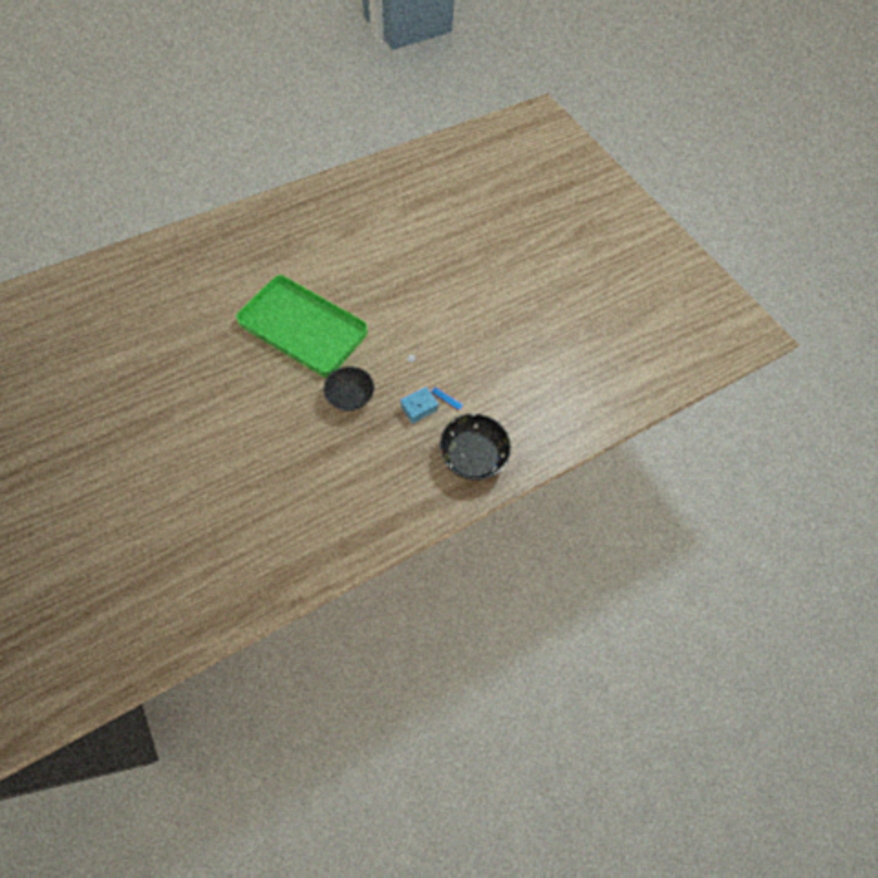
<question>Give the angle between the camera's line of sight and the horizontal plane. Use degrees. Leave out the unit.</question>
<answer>64</answer>
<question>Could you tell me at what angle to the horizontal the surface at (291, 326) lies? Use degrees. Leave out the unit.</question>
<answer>0</answer>
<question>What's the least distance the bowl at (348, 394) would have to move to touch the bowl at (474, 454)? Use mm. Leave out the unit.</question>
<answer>167</answer>
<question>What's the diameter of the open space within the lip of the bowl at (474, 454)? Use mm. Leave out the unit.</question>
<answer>141</answer>
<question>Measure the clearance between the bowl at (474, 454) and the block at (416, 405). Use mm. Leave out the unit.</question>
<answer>54</answer>
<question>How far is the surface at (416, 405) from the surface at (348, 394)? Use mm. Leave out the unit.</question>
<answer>155</answer>
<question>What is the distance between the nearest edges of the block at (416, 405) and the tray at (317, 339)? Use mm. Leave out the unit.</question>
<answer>168</answer>
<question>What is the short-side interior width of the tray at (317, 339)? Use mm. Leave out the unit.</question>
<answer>158</answer>
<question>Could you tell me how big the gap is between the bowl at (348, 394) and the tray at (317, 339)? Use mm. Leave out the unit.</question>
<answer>16</answer>
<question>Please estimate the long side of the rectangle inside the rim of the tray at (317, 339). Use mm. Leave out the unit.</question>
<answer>267</answer>
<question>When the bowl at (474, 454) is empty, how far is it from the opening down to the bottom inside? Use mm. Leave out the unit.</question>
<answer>41</answer>
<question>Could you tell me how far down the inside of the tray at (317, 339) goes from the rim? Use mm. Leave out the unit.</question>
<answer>24</answer>
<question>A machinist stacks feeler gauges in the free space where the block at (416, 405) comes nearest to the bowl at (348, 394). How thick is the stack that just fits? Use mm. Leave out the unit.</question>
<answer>56</answer>
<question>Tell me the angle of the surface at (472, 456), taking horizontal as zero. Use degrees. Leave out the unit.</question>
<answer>0</answer>
